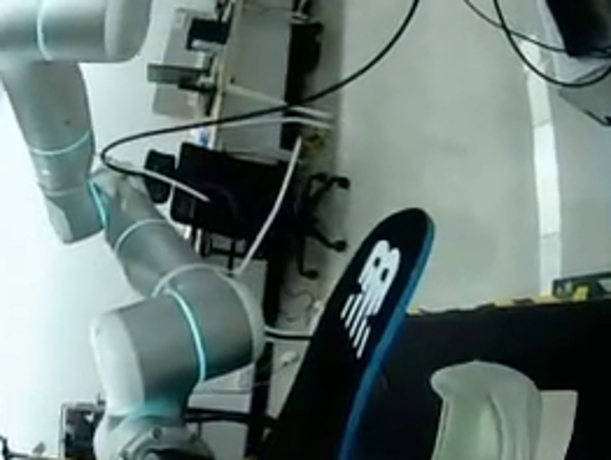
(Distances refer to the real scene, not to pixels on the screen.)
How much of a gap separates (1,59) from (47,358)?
10.145 ft

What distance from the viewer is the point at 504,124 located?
165.2 cm

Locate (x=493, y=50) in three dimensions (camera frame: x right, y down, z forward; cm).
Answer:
(75.4, -73.9, 177.3)

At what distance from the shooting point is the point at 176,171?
2463 millimetres

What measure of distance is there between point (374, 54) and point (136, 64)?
195.2 centimetres

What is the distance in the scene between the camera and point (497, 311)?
1.537ft

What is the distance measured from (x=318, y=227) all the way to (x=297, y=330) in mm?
685

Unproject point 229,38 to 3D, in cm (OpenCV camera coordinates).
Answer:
(-47.7, -137.6, 328.8)

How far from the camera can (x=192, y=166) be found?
8.353ft

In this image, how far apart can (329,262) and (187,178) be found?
962 millimetres

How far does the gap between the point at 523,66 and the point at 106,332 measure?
1669mm

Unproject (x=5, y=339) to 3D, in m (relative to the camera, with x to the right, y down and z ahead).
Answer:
(-2.057, 0.685, 2.876)

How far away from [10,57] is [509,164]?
60.86 inches

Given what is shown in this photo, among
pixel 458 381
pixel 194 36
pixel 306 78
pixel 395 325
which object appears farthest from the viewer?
pixel 306 78

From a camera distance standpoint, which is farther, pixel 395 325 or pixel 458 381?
pixel 458 381

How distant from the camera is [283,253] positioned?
3613 millimetres

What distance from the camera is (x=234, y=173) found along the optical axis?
9.036ft

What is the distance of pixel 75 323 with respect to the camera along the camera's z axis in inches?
120.92

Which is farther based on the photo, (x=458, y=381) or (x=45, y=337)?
(x=45, y=337)

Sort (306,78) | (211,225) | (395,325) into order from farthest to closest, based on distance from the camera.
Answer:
1. (306,78)
2. (211,225)
3. (395,325)

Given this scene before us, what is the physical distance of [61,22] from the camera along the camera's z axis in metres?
0.403

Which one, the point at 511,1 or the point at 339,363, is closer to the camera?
the point at 339,363

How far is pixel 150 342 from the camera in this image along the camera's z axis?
0.435m
